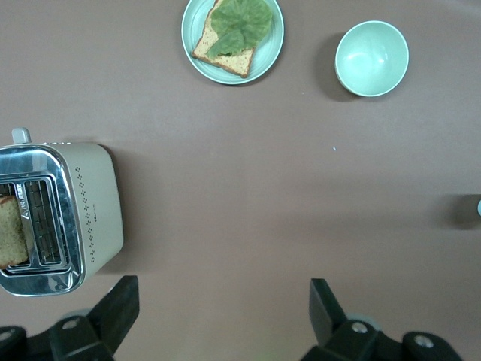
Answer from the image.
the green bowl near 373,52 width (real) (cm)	13.4
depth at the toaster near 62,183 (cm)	45.6
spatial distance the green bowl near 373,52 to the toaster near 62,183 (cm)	61.6
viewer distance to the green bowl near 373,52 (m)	0.577
